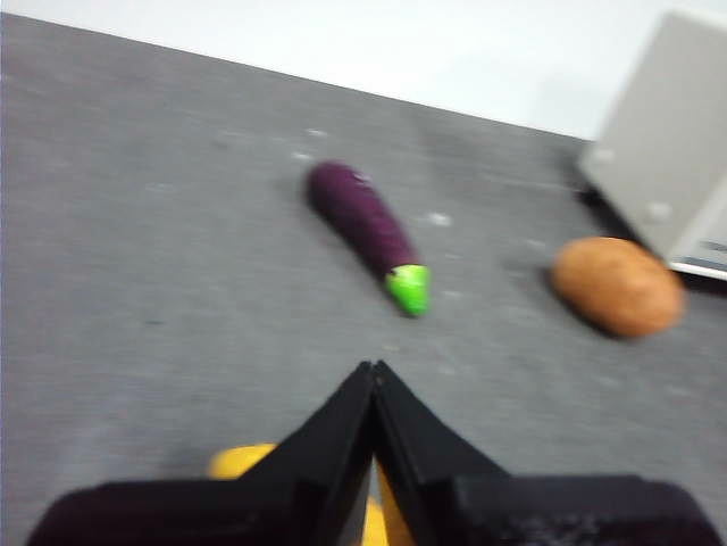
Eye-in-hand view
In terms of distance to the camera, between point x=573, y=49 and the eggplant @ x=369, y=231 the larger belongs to point x=573, y=49.
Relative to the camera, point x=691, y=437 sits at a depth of 0.312 m.
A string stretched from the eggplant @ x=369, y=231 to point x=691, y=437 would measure 0.238 m.
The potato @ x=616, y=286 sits 0.361 m from the camera.
